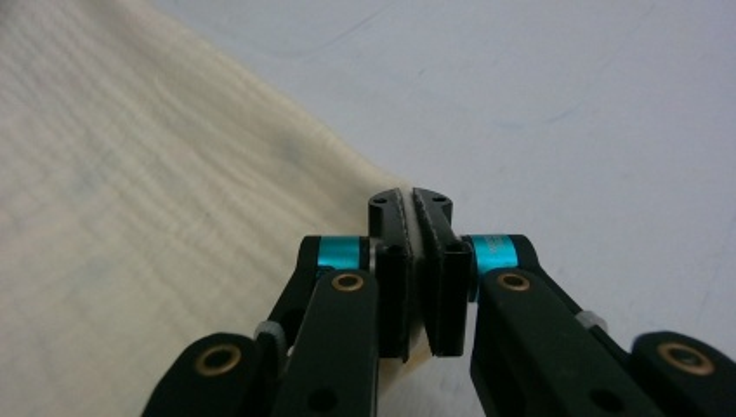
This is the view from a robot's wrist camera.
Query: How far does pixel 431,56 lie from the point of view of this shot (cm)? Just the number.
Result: 21
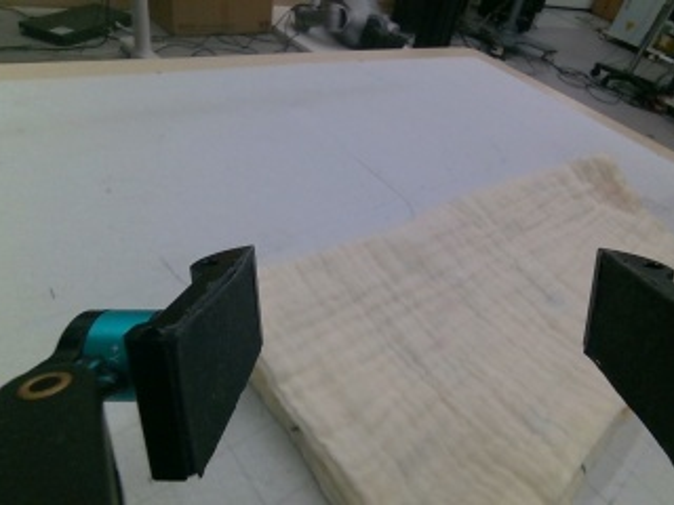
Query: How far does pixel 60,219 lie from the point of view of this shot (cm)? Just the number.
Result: 22
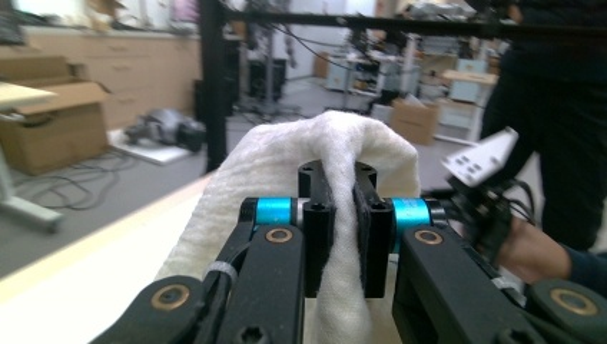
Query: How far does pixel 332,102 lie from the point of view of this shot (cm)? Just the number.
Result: 446
